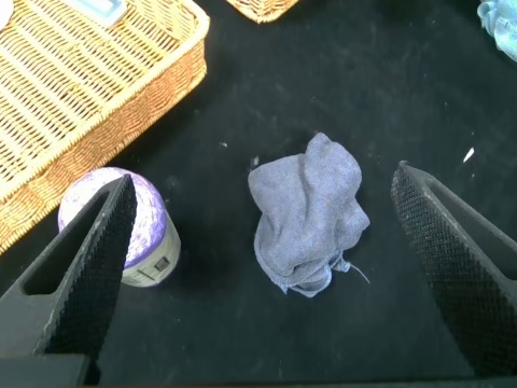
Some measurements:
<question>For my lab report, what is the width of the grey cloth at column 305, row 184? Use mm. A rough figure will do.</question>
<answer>~87 mm</answer>
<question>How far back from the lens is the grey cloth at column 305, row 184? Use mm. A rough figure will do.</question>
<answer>~283 mm</answer>
